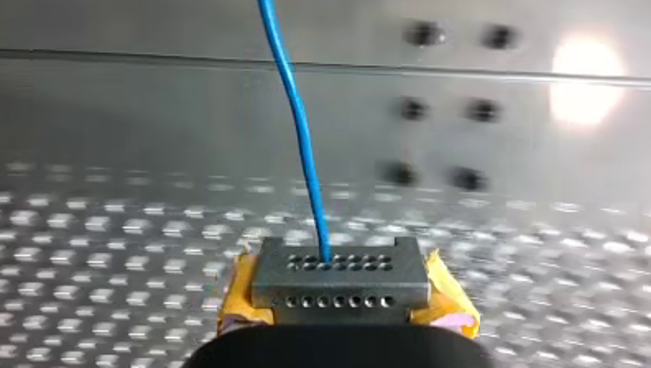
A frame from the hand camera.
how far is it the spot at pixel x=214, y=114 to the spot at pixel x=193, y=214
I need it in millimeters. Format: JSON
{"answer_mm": 51}
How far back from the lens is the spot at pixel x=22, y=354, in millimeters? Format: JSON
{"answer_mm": 275}
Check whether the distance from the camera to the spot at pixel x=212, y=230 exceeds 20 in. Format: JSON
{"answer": false}
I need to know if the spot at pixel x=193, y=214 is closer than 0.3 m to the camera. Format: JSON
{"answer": true}
